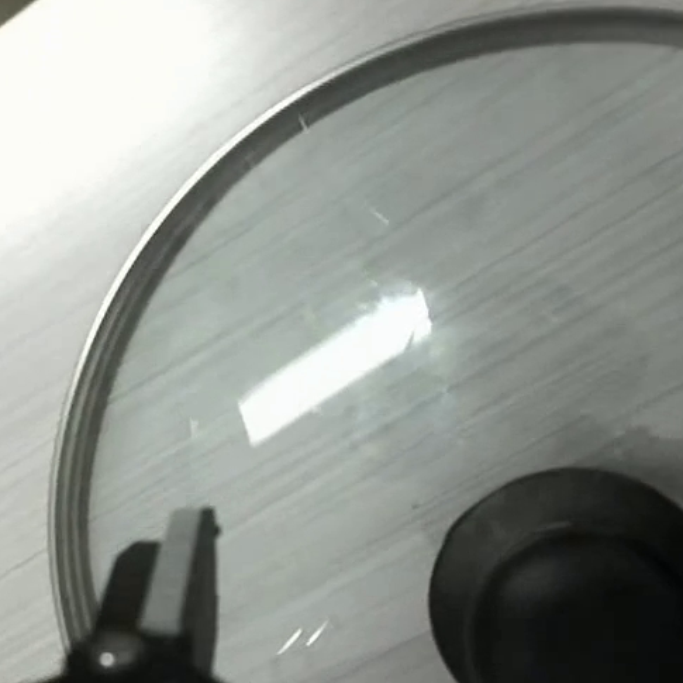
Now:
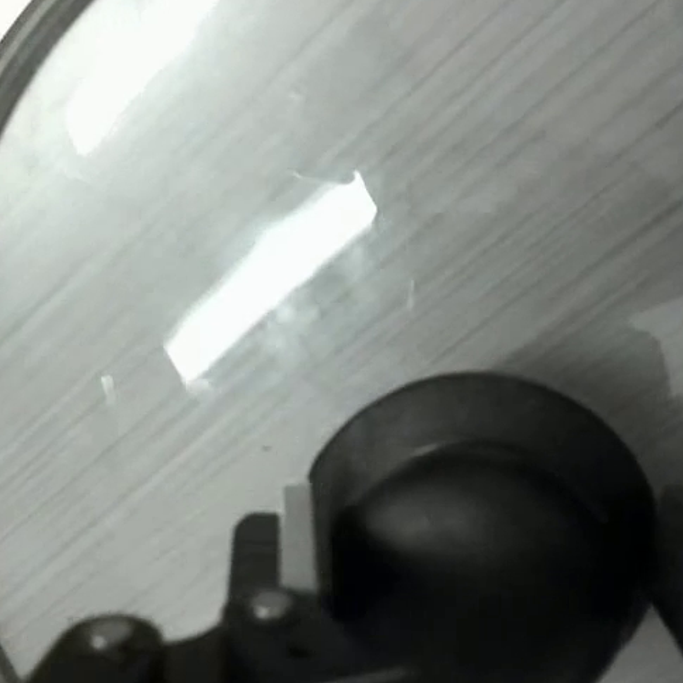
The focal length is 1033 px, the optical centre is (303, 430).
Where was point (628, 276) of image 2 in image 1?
[675, 411]
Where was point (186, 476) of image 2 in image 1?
[282, 518]
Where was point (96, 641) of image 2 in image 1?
on the gripper
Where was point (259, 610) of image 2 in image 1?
on the gripper
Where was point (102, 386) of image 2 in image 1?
[225, 433]
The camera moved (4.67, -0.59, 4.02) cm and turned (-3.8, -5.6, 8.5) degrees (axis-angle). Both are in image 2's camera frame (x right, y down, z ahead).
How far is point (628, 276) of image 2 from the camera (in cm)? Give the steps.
In image 1: (675, 411)
Lens distortion: small
Without the rotation = (675, 411) rotated by (3.8, 5.6, -8.5) degrees = (783, 275)
Disparity in x = 783 - 628 = 155 px
Pixels from centre = 783 - 303 = 480 px
Depth = (focal length × move right - pixels from centre × move ahead) / disparity = (1033 × 4.67 - 480 × 4.02) / 155 = (4824.11 - 1929.6) / 155 = 2894.51 / 155 = 18.7 cm
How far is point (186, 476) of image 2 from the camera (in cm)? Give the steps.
In image 1: (282, 518)
Lens distortion: small
Without the rotation = (282, 518) rotated by (3.8, 5.6, -8.5) degrees = (391, 444)
Disparity in x = 391 - 186 = 205 px
Pixels from centre = 391 - 303 = 88 px
Depth = (focal length × move right - pixels from centre × move ahead) / disparity = (1033 × 4.67 - 88 × 4.02) / 205 = (4824.11 - 353.76) / 205 = 4470.35 / 205 = 21.8 cm
